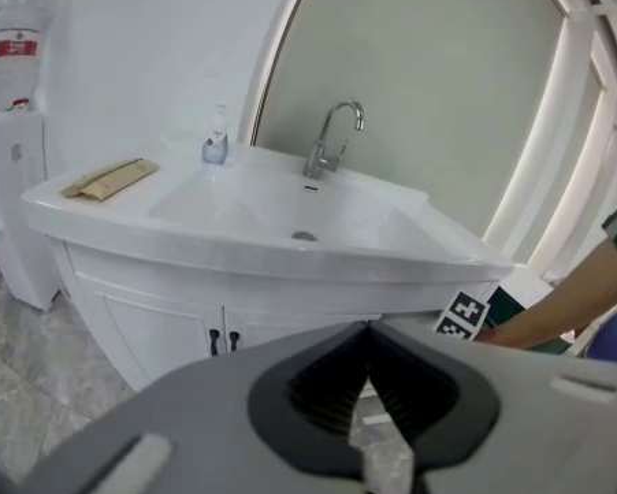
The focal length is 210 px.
Q: Looking at this photo, what's the depth of the faucet?
A: 60.3 centimetres
Q: What depth would a depth sensor at the camera report for the spot at pixel column 505, row 171?
A: 84.9 centimetres
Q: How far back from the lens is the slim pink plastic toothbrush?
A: I can't tell, because I don't see any slim pink plastic toothbrush.
